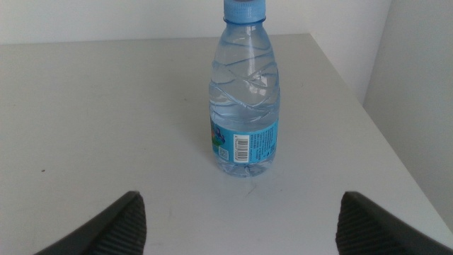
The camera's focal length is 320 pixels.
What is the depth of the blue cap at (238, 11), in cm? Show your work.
Actual span ≈ 3.0 cm
Edges: (224, 11), (265, 11)
Apparent span = 265 - 224 = 41 px
Distance from the camera = focal length · actual span / apparent span = 320 · 3.0 / 41 = 23.4 cm
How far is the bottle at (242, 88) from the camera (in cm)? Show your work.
Actual span ≈ 6.1 cm
Edges: (209, 88), (279, 88)
Apparent span = 279 - 209 = 70 px
Distance from the camera = focal length · actual span / apparent span = 320 · 6.1 / 70 = 27.9 cm
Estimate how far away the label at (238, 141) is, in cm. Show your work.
Actual span ≈ 6.0 cm
Edges: (212, 141), (276, 141)
Apparent span = 276 - 212 = 64 px
Distance from the camera = focal length · actual span / apparent span = 320 · 6.0 / 64 = 30.0 cm
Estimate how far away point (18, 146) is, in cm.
35.9
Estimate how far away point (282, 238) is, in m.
0.269
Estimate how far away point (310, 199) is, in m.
0.302
